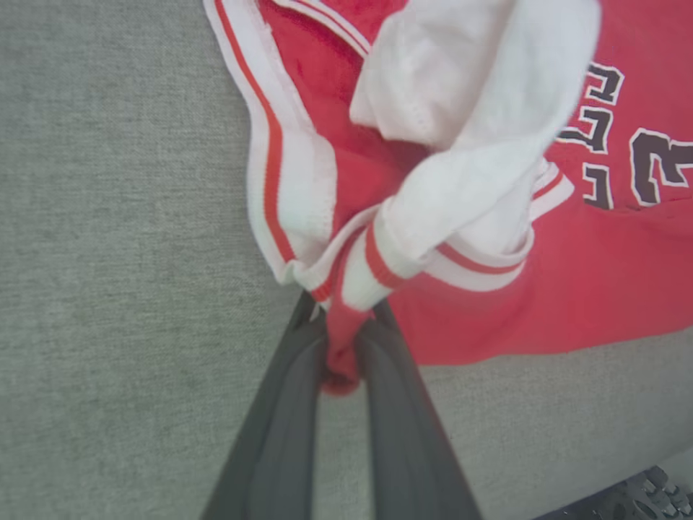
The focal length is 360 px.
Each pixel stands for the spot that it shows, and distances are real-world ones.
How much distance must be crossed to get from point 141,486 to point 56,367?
5.1cm

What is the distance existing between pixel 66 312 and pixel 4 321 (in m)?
0.019

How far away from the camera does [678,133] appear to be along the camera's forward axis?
202 mm

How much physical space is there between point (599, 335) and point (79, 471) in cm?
23.3

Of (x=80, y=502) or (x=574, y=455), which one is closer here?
(x=80, y=502)

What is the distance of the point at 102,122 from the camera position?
12.7 cm

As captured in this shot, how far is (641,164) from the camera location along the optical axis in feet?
0.633

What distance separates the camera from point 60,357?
12.0 cm

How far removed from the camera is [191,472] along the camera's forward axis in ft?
0.432

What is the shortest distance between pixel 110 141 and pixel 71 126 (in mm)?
14

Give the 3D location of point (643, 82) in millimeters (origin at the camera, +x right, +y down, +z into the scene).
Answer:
(176, -105, 196)

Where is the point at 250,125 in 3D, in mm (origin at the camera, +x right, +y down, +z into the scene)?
(-38, -54, 140)

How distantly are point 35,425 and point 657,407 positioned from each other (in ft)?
0.988

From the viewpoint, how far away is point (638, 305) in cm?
18.7

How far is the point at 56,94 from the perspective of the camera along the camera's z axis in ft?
0.406

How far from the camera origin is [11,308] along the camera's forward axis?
0.382ft

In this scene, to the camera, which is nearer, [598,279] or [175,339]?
[175,339]

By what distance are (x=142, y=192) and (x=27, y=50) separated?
0.066 m

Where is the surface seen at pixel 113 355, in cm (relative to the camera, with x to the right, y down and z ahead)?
(-8.1, 3.3, 12.4)

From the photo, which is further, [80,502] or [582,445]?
[582,445]

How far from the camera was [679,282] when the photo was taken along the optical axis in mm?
194
